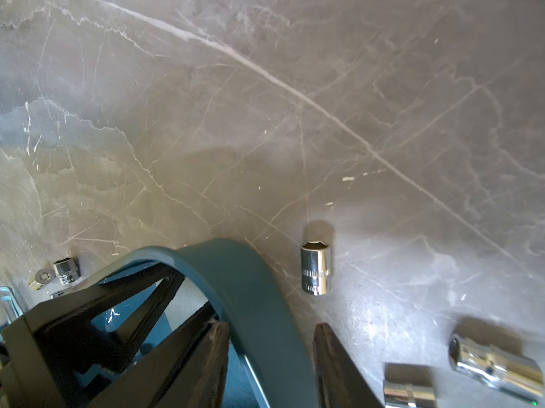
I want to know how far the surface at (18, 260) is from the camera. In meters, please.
Depth: 0.33 m.

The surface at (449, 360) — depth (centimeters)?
The camera is 13 cm from the surface at (449, 360).

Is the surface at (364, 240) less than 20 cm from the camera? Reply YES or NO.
YES

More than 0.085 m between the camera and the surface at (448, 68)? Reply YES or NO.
YES

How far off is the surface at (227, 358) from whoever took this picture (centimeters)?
Approximately 9 cm.

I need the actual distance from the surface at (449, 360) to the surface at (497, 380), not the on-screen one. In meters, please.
The distance is about 0.02 m.

